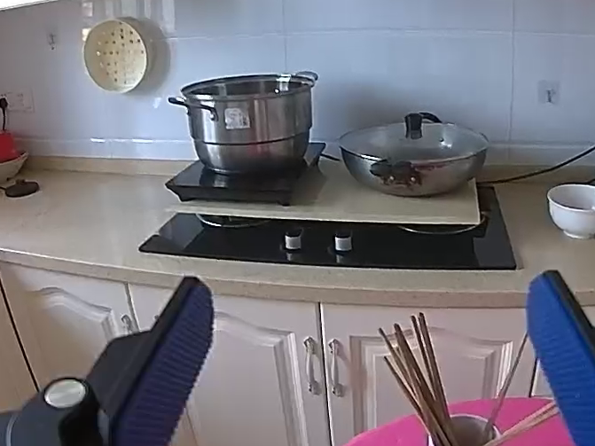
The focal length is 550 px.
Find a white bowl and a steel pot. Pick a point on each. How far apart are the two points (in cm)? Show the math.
White bowl: at (581, 211), depth ≈ 102.4 cm
Steel pot: at (253, 127), depth ≈ 110.3 cm
Difference across the image ≈ 68.0 cm
Depth difference = 110.3 − 102.4 = 7.9 cm
Distance = √(difference across the image² + depth difference²) = √(68.0² + 7.9²) = 68.5 cm
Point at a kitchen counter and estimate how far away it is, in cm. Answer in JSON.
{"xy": [97, 207], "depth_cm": 129.9}
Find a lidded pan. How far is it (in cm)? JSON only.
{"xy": [415, 155], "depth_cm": 111.0}
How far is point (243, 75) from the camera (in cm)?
133.4
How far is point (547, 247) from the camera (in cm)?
104.4
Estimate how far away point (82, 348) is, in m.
1.093
